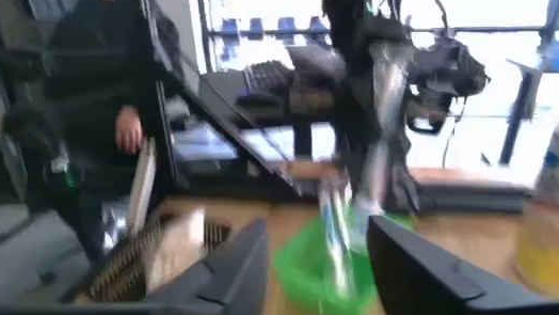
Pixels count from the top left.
distance camera to pixel (276, 30) = 3.12 meters.
camera-to-pixel (242, 4) distance = 3.11 meters.
pixel (492, 151) depth = 2.48 meters.
pixel (222, 180) distance from viewpoint = 0.63 meters.
pixel (406, 287) / pixel (242, 4) distance = 3.35 meters.
distance from pixel (492, 151) to pixel (276, 30) = 2.02 meters.
depth at pixel (108, 195) = 0.65 meters.
